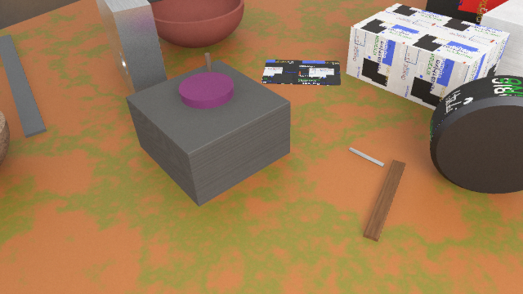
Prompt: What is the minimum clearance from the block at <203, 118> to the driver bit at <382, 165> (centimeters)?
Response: 5.0

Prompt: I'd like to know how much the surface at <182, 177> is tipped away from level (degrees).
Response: 90

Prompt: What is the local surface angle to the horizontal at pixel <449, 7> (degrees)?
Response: 90

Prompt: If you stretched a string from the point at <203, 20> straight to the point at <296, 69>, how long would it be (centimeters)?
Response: 12.2

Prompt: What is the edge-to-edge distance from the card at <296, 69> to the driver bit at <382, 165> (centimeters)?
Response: 10.6

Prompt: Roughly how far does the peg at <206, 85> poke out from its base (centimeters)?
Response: 0.8

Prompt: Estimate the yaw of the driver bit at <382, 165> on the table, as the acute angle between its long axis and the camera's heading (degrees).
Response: 45

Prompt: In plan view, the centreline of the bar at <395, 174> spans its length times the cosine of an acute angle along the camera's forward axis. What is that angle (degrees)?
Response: 30

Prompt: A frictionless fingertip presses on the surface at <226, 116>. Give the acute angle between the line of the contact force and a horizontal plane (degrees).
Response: 90

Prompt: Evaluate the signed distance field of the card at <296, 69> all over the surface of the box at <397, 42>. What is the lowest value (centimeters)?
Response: 0.6

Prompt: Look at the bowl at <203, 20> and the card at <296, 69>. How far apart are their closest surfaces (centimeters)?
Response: 6.3

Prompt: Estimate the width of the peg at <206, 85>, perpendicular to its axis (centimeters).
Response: 4.4

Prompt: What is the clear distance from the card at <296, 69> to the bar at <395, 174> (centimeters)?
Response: 12.7

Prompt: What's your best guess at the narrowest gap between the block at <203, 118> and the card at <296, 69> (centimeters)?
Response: 5.8

